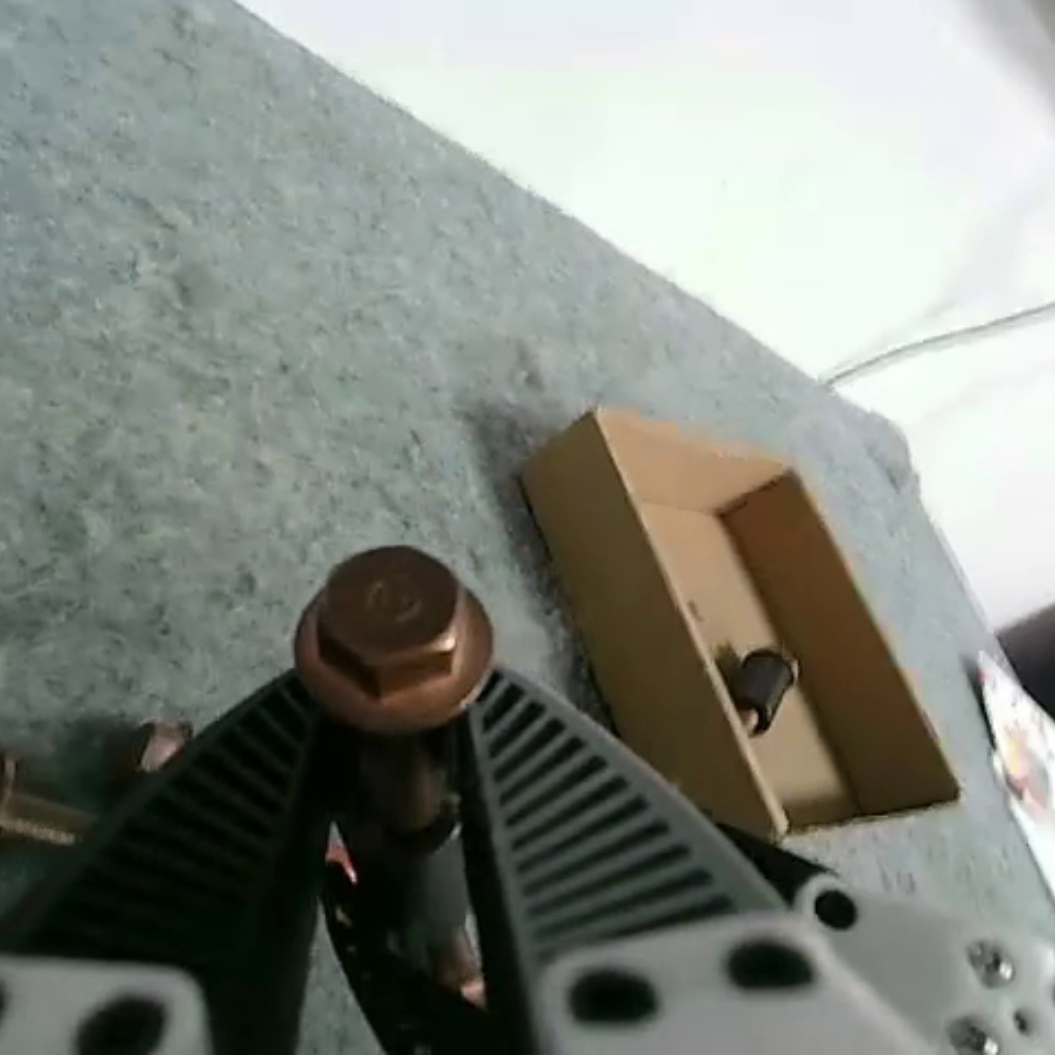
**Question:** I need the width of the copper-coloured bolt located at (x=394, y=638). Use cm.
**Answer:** 2.0

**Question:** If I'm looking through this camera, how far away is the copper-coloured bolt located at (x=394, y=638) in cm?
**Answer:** 10.7

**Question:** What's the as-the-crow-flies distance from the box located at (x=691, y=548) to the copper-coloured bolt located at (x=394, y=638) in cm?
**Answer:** 32.9

